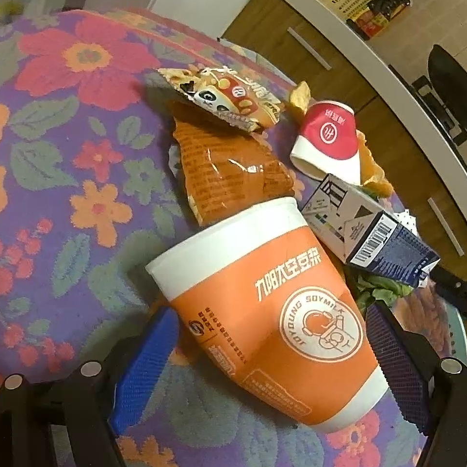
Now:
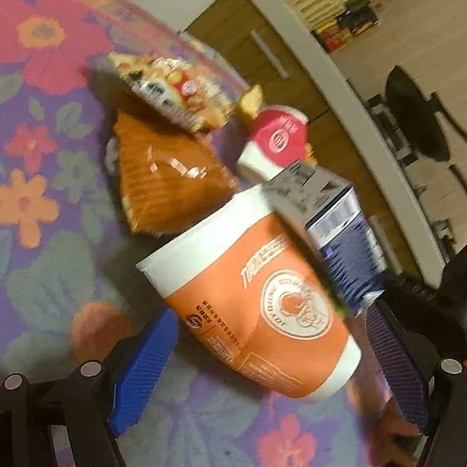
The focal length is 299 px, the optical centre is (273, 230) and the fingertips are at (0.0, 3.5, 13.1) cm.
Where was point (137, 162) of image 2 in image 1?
[197, 164]
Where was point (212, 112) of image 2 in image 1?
[263, 112]
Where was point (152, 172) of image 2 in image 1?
[212, 172]
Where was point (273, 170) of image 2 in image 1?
[327, 162]
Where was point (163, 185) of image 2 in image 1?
[223, 182]
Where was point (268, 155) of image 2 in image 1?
[320, 147]
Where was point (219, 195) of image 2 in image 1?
[277, 188]
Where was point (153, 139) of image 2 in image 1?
[212, 142]
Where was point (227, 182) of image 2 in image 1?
[284, 176]
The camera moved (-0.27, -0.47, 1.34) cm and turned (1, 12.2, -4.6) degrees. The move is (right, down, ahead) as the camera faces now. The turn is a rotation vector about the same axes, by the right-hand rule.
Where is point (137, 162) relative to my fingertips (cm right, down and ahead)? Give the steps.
In image 1: (197, 164)
Lens distortion: too large to triangulate
Depth by eye ≈ 14.5 cm
Right of the camera ≈ -7.3 cm
Down from the camera ≈ -3.6 cm
Offset = (right, down, depth) - fingertips = (-7.3, -3.6, 14.5) - (0.0, 3.5, 13.1) = (-7.3, -7.1, 1.4) cm
Between the fingers? no
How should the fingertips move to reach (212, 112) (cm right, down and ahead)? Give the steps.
In image 1: (263, 112)
Lens distortion: too large to triangulate
Depth by eye ≈ 19.5 cm
Right of the camera ≈ -4.3 cm
Down from the camera ≈ -8.3 cm
Offset = (right, down, depth) - fingertips = (-4.3, -8.3, 19.5) - (0.0, 3.5, 13.1) = (-4.3, -11.8, 6.4) cm
Between the fingers? no
